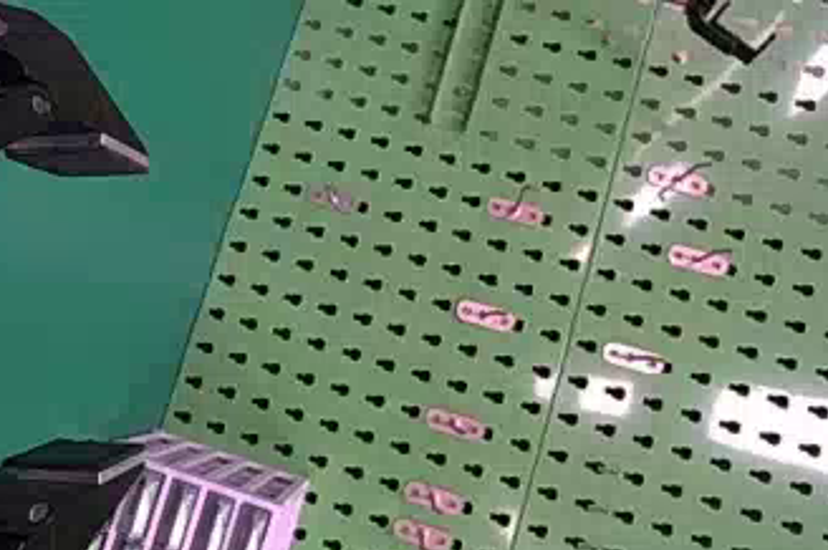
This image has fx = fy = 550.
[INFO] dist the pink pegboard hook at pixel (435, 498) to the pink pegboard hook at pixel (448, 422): 10.0 cm.
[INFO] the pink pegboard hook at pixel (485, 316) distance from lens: 73.4 cm.
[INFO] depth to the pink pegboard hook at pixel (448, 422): 72.4 cm.
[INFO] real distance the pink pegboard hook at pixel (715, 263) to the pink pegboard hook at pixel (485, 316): 31.2 cm.
